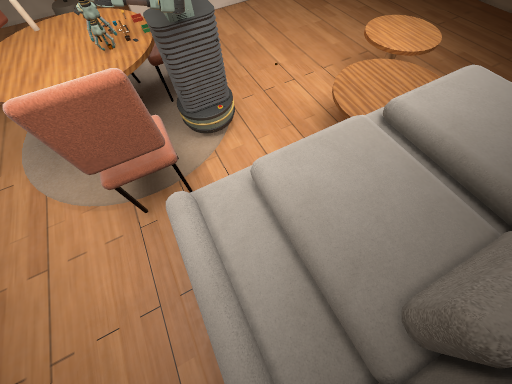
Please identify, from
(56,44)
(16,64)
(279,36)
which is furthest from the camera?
(279,36)

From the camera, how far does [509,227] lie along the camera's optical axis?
45.48 inches

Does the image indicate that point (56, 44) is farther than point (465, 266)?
Yes

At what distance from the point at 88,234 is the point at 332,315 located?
187.2cm

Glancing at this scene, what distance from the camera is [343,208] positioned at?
1069mm

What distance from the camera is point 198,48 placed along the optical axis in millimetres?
1551

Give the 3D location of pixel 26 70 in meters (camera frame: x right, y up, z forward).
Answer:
(-1.683, 0.891, 1.554)

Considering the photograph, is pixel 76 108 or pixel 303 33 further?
pixel 303 33

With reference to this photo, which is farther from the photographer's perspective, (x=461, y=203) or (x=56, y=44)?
(x=56, y=44)

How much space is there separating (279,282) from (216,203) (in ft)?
1.898

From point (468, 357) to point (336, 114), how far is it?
82.65 inches

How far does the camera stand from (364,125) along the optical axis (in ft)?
4.367

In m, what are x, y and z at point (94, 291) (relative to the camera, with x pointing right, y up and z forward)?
(-1.146, -0.706, 1.504)

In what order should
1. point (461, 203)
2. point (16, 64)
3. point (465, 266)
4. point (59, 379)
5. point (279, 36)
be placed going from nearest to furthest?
point (465, 266) → point (461, 203) → point (59, 379) → point (16, 64) → point (279, 36)

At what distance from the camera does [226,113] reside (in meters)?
2.031

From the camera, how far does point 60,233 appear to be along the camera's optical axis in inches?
68.03

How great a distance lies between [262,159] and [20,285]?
6.508 feet

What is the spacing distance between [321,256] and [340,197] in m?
0.328

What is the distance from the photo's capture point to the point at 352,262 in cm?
94.3

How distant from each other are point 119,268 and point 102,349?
489 mm

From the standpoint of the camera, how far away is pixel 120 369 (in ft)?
4.216

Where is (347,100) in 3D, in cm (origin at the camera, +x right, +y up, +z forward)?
(74.1, 74.1, 171.6)

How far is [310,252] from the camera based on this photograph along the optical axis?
3.253ft
